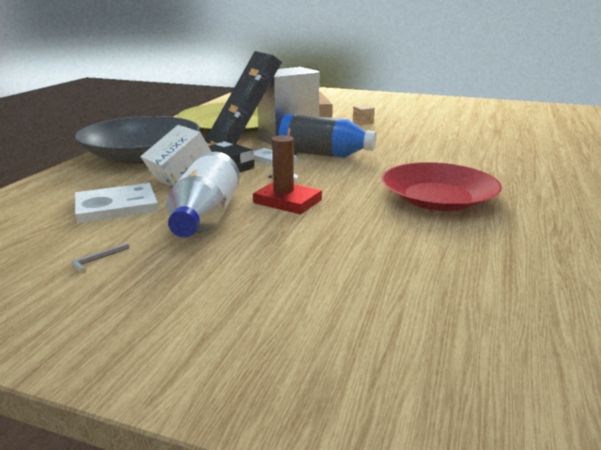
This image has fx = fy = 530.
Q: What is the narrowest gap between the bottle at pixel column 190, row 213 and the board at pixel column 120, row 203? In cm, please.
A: 3.4
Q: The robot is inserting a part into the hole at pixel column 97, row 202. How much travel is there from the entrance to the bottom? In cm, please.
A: 1.1
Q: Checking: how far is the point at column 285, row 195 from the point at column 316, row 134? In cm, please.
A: 19.1
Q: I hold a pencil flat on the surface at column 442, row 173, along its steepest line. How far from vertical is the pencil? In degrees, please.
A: 57
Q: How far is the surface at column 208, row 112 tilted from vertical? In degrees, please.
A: 71
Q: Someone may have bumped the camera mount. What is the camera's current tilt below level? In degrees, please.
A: 25
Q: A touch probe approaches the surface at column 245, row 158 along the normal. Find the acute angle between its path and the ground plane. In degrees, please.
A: 0
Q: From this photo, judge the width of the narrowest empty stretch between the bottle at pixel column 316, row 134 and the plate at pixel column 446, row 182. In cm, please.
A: 8.2
